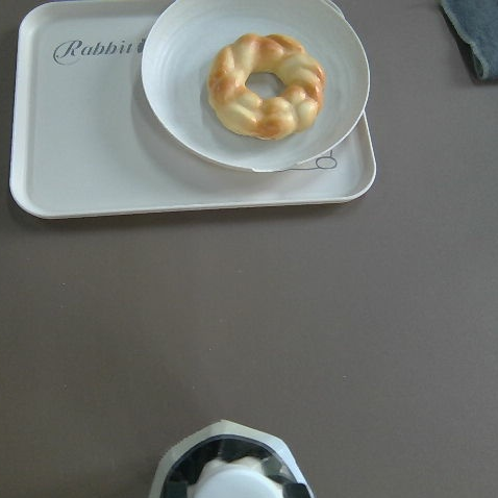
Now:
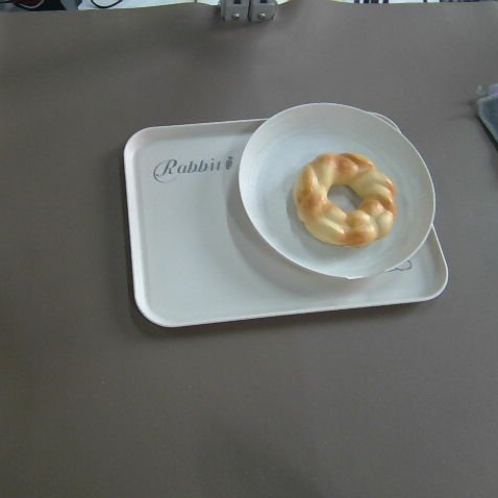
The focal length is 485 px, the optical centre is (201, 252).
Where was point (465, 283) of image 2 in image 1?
[397, 187]
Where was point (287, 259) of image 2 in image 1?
[190, 150]
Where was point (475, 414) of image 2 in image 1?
[389, 328]
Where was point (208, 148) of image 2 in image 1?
[119, 29]
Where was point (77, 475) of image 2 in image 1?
out of view
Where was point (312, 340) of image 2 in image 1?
[210, 240]
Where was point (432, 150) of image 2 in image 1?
[380, 40]
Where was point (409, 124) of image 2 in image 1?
[357, 11]
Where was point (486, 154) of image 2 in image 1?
[442, 47]
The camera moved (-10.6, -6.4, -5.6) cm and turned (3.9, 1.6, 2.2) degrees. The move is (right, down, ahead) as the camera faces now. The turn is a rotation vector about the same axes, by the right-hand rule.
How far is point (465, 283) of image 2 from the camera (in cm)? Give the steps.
Same point in image 1: (397, 187)
Lens distortion: small
Corrected for the turn = (397, 187) rotated by (-3.9, -1.6, -2.2) degrees = (378, 214)
Parallax in x = 378 - 465 = -87 px
Pixels from centre = 378 - 201 = 177 px
Depth = (focal length · move right - pixels from centre · move ahead) / parallax = (485 · (-10.6) - 177 · (-5.6)) / (-87) = (-5141 - (-991.2)) / (-87) = -4149.8 / (-87) = 47.7 cm
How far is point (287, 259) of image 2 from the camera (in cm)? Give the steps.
Same point in image 1: (190, 150)
Lens distortion: small
Corrected for the turn = (190, 150) rotated by (-3.9, -1.6, -2.2) degrees = (173, 185)
Parallax in x = 173 - 287 = -114 px
Pixels from centre = 173 - 201 = -28 px
Depth = (focal length · move right - pixels from centre · move ahead) / parallax = (485 · (-10.6) - (-28) · (-5.6)) / (-114) = (-5141 - 156.8) / (-114) = -5297.8 / (-114) = 46.5 cm
